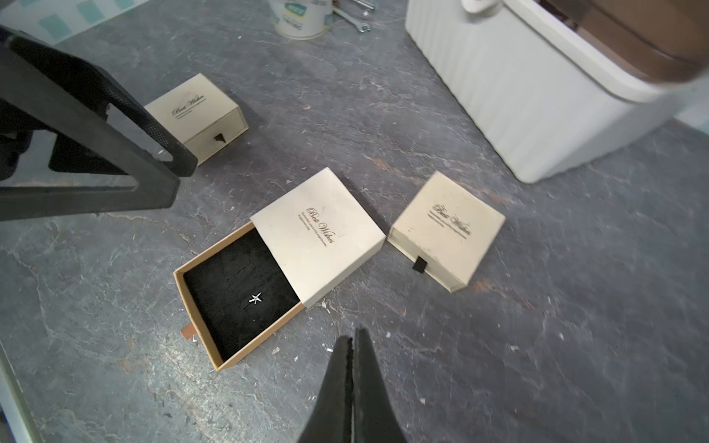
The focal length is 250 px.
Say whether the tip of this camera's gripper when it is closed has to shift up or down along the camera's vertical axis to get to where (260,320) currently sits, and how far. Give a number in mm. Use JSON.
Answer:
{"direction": "down", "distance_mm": 35}

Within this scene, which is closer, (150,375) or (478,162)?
(150,375)

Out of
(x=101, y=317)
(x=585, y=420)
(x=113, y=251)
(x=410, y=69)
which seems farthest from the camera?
(x=410, y=69)

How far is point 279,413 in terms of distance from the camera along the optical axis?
0.202 meters

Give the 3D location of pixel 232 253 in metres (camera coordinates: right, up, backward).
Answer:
(-0.112, -0.034, -0.239)

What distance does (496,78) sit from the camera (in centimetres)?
27.1

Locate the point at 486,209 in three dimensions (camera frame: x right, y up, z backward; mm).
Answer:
(133, 4, -241)

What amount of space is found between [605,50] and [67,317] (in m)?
0.492

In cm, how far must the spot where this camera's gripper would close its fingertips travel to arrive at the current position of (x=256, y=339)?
14.5

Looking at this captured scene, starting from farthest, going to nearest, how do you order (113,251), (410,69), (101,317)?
(410,69) → (113,251) → (101,317)

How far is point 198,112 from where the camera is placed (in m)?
0.287

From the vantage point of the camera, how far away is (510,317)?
235 millimetres

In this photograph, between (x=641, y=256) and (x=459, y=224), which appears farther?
(x=641, y=256)

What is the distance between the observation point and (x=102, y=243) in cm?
25.8

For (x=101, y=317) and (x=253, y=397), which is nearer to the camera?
(x=253, y=397)

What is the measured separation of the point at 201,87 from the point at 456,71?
1.059ft

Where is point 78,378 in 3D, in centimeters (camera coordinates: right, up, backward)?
(-22.8, -13.0, -21.0)

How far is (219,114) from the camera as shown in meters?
0.286

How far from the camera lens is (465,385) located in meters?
0.212

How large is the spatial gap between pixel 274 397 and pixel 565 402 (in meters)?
0.244

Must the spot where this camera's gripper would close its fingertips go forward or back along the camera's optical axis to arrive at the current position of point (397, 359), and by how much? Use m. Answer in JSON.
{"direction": "forward", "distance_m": 0.124}

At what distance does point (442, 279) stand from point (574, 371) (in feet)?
0.430

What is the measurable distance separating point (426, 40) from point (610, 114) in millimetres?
250

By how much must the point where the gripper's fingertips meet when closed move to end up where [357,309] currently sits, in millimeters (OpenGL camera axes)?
(8, -33, -141)

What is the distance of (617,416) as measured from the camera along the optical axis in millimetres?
205

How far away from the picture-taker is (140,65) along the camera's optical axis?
37.4 cm

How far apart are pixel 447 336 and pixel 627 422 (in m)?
0.150
